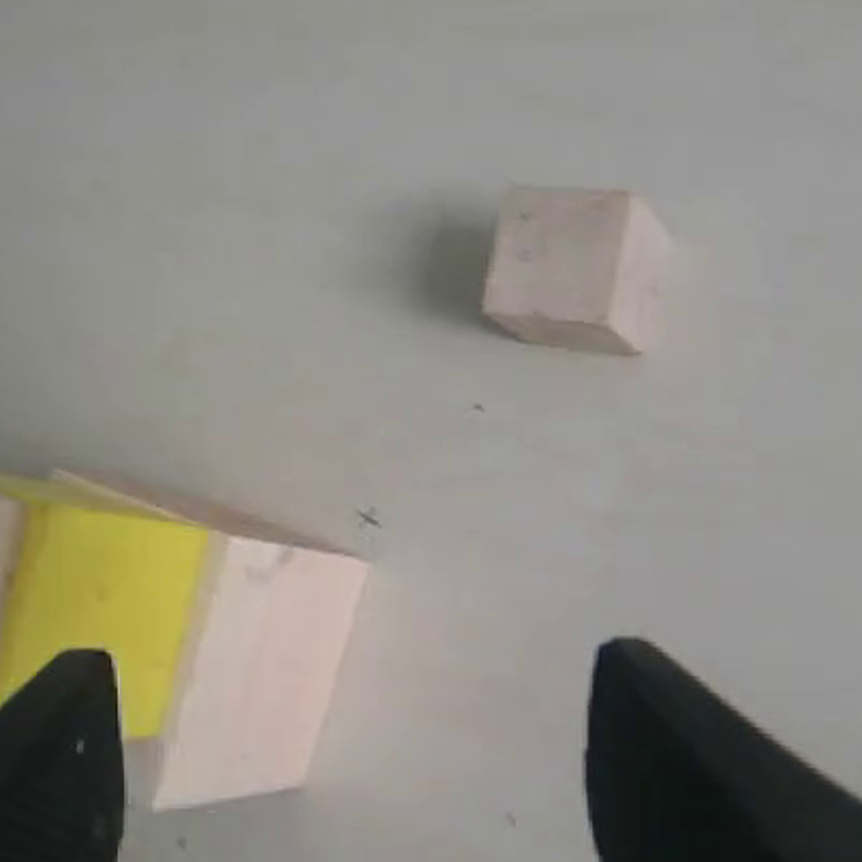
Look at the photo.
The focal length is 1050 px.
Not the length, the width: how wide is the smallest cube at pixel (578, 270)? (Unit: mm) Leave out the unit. 57
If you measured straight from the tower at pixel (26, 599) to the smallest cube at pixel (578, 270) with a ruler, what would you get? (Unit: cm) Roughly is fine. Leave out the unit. 17
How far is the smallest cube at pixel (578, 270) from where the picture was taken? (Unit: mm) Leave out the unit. 300
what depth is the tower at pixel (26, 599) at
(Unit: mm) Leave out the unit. 258
